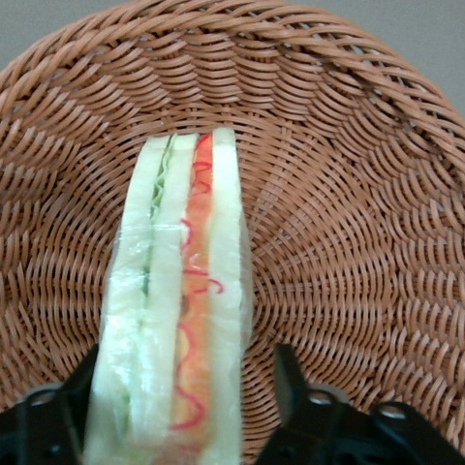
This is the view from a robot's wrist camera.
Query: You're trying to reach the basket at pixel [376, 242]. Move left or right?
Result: Looks like right.
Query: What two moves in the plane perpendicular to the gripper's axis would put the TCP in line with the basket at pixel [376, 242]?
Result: Move the gripper 3.9 inches right and 1.6 inches up.
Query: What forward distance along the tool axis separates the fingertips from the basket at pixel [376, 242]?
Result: Around 2.3 inches to go.
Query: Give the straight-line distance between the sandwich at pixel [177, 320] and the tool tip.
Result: 1.6 inches, roughly.
